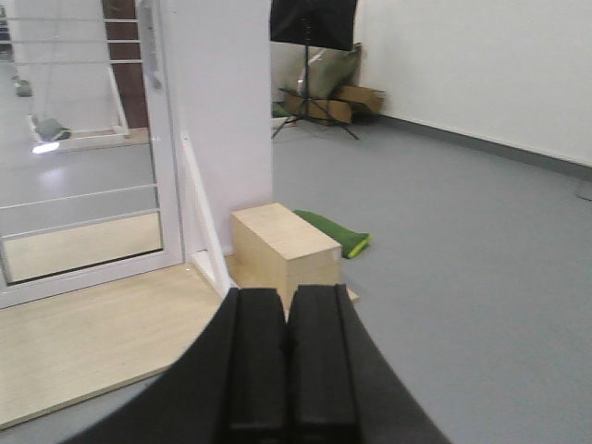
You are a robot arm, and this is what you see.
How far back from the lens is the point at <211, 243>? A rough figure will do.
1.7 metres
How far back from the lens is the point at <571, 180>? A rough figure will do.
3.1 metres
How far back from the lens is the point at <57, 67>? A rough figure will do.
1.5 metres
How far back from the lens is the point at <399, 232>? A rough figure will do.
2.3 metres
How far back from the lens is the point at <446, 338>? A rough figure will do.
1.6 metres
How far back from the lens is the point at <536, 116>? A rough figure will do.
3.3 metres
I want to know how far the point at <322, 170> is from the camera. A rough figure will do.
3.2 metres
